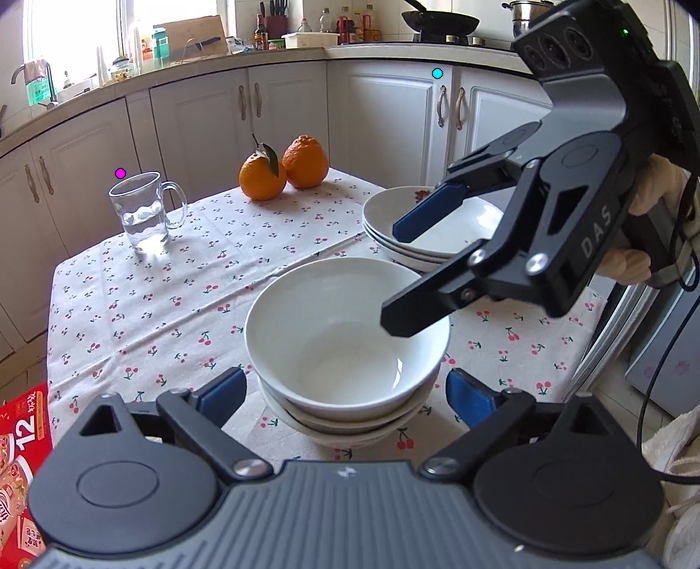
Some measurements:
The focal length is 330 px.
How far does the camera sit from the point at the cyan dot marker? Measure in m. 0.832 m.
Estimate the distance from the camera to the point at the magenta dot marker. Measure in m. 0.864 m.
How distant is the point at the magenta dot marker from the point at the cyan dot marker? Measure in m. 1.107 m.
